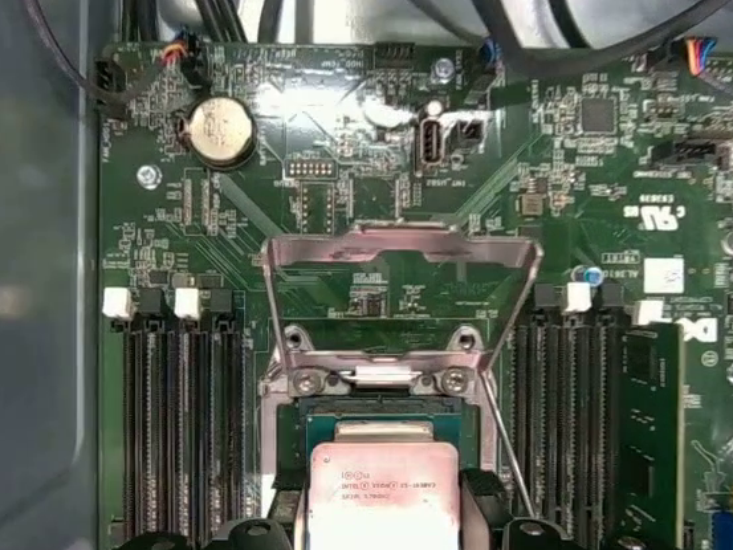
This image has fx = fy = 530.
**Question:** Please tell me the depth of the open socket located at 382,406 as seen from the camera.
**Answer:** 16.1 centimeters.

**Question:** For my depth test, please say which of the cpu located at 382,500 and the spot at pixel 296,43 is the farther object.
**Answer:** The spot at pixel 296,43.

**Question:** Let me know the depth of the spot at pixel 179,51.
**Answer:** 15.0 centimeters.

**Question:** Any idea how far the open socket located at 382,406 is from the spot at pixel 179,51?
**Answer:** 12.1 centimeters.

